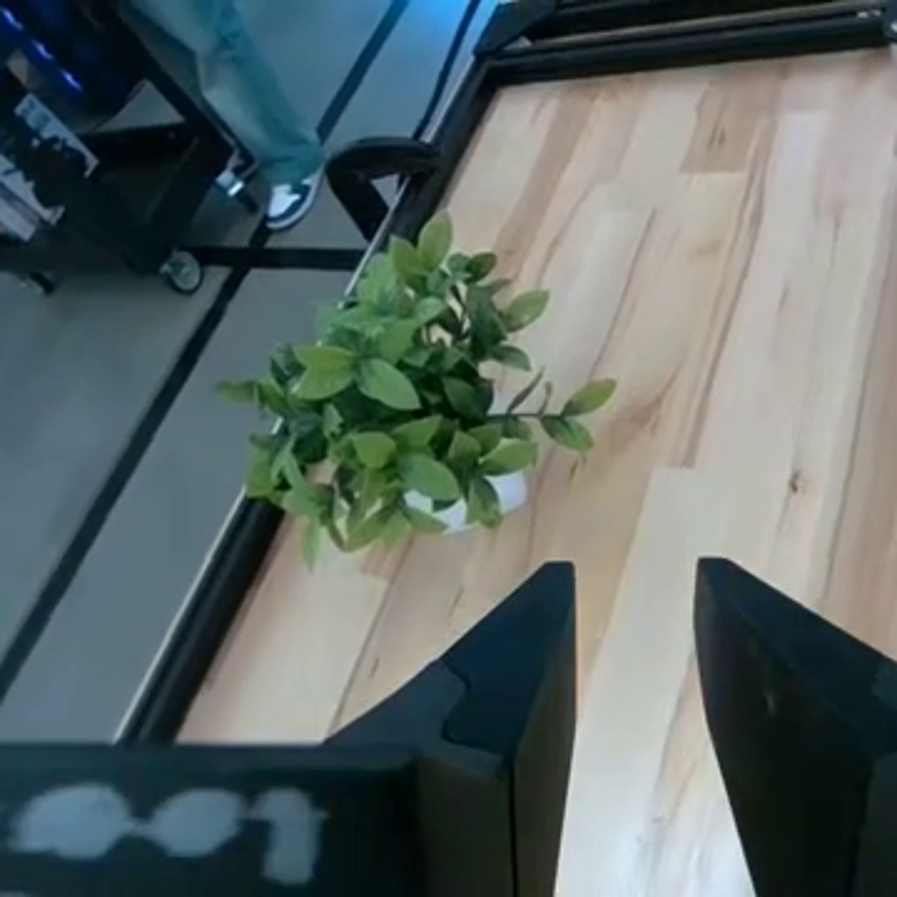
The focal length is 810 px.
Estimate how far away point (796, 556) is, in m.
0.380
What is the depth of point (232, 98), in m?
2.082
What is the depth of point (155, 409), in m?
2.007
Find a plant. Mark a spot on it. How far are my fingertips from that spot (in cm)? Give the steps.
Where the fingertips would meet: pixel (642, 598), depth ≈ 11.0 cm
Plant: pixel (377, 394), depth ≈ 31.2 cm
Forward = object depth - fingertip depth = 31.2 - 11.0 = 20.2 cm
Right of the fingertips ≈ -8.4 cm
Down from the fingertips ≈ -4.3 cm
Total distance = sqrt(forward^2 + right^2 + down^2) = sqrt(20.2^2 + (-8.4)^2 + (-4.3)^2) = 22.3 cm
